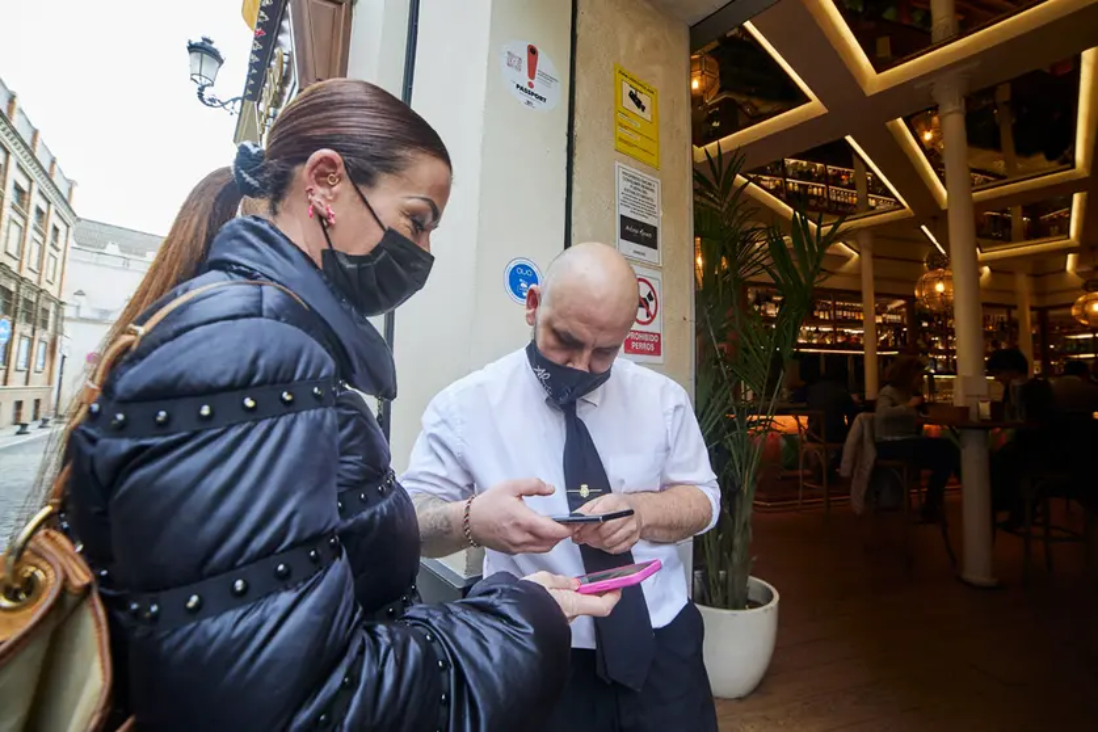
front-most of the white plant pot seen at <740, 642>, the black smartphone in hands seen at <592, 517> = black smartphone in hands
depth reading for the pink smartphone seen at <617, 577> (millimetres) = 899
